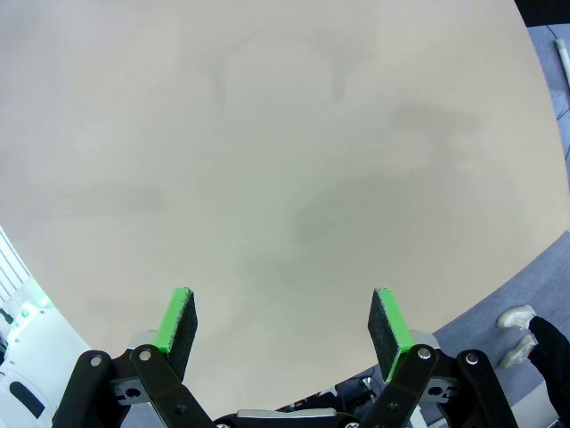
1. What distance separates pixel (x=366, y=263) from the camera? Use cm. Tell me briefly.
It's roughly 29.8 cm from the lens.
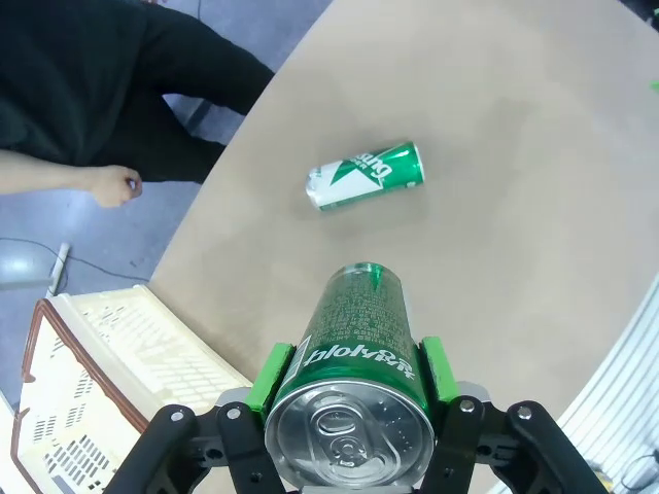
2. What distance separates pixel (x=347, y=135) from the camera? Use cm. Tell me briefly.
It's roughly 46.4 cm from the lens.
